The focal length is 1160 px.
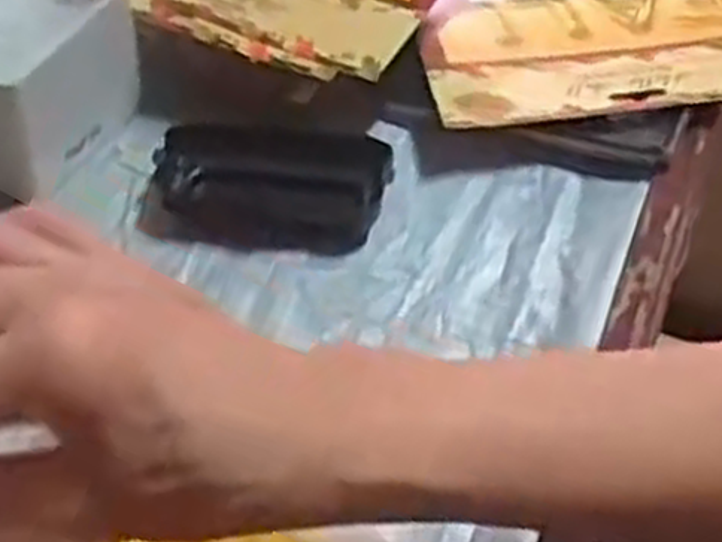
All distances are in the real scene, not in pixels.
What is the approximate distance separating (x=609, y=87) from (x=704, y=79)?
45 millimetres

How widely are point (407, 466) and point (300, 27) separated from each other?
30.2cm

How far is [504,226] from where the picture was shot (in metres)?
0.552

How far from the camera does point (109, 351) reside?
0.984 ft

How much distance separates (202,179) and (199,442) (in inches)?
10.69

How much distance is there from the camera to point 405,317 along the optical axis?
0.518m

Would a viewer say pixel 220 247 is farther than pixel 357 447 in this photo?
Yes

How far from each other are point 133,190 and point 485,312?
18.6 cm

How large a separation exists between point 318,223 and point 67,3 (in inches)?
6.42

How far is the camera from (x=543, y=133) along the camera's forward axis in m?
0.568

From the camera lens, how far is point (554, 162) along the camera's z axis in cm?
57.3

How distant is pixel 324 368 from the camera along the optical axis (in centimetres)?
32.7

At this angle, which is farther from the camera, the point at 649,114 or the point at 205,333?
the point at 649,114

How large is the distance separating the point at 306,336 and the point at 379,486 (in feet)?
0.620

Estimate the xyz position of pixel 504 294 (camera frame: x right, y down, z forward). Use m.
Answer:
(0.064, 0.010, 0.526)

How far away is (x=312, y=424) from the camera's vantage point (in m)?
0.319

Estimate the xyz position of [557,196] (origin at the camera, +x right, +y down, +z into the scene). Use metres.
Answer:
(0.093, -0.036, 0.565)

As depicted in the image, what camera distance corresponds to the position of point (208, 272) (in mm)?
533

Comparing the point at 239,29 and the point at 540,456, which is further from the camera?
the point at 239,29

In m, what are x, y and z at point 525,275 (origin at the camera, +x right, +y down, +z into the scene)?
(0.074, 0.002, 0.532)

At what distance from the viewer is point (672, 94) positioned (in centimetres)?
57.1
